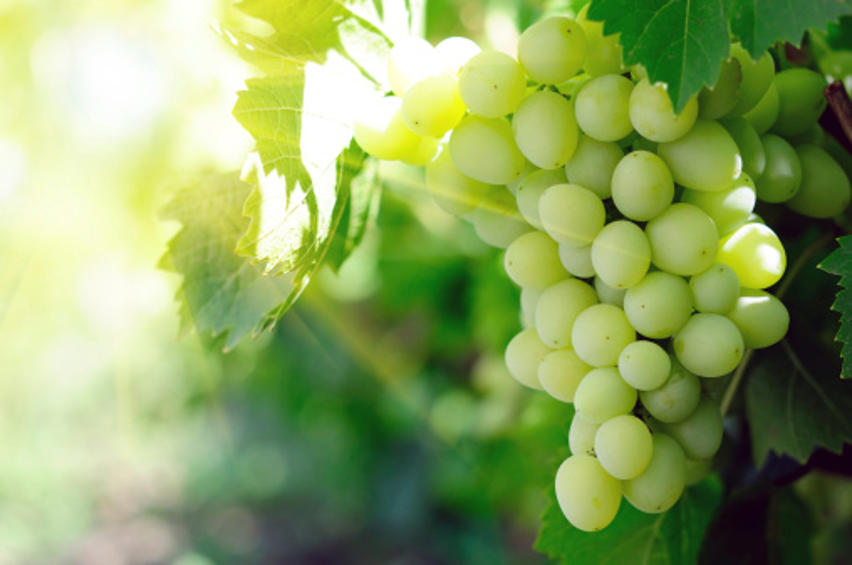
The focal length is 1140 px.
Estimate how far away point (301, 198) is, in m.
0.316
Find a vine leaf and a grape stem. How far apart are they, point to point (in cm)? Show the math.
Vine leaf: pixel (634, 532), depth ≈ 36.2 cm
Grape stem: pixel (779, 295), depth ≈ 36.2 cm
Difference in the image plane ≈ 8.8 cm
Depth difference = 36.2 - 36.2 = 0.0 cm
Total distance = sqrt(difference in the image plane^2 + depth difference^2) = sqrt(8.8^2 + 0.0^2) = 8.8 cm
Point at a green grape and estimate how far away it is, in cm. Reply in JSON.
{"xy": [703, 158], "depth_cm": 29.9}
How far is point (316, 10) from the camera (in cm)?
33.6
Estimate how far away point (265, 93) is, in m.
0.319
